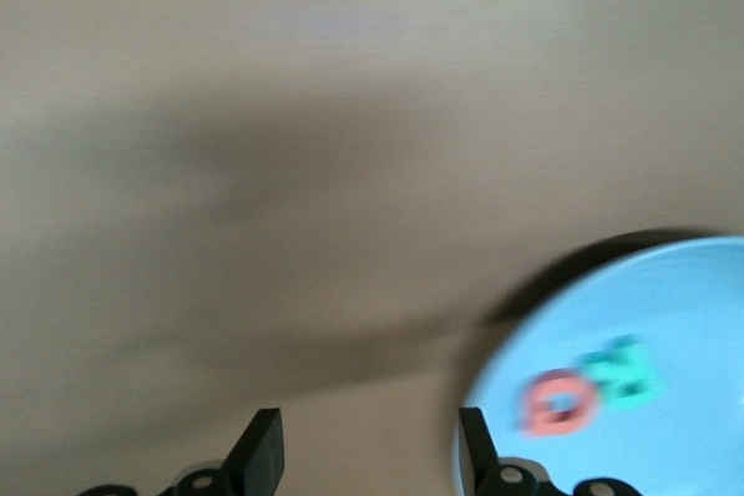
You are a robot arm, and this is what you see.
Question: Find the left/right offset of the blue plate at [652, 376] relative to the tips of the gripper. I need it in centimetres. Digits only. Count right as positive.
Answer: 12.6

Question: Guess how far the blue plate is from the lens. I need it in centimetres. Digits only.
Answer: 21.9

